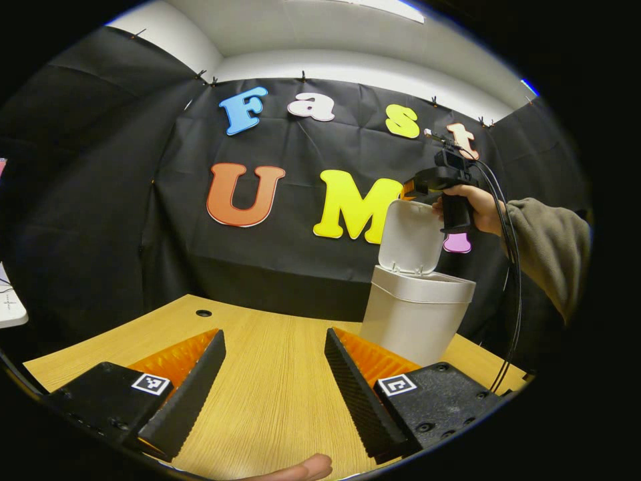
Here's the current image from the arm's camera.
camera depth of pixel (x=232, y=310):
60 cm
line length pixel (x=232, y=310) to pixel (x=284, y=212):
42 cm
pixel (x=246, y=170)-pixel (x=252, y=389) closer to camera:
pixel (x=252, y=389)
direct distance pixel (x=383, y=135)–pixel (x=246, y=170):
64 cm
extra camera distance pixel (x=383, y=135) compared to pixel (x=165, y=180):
20 cm
